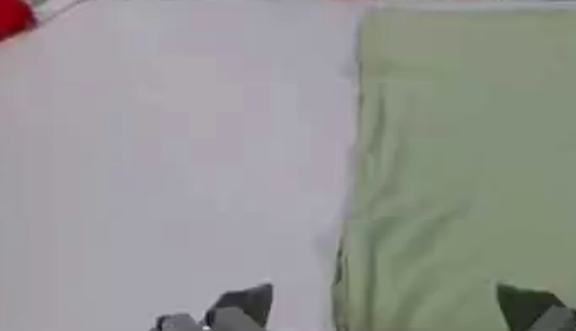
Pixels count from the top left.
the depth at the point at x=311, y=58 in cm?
52.9 centimeters.
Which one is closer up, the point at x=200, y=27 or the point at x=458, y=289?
The point at x=458, y=289.
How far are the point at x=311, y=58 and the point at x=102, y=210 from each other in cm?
25.4 centimeters.
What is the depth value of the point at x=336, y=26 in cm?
59.8 centimeters.
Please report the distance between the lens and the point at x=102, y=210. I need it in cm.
35.8 centimeters.
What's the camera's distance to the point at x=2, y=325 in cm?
28.6 centimeters.
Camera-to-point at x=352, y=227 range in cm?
31.3 centimeters.
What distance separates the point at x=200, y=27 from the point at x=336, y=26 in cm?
15.0 centimeters.
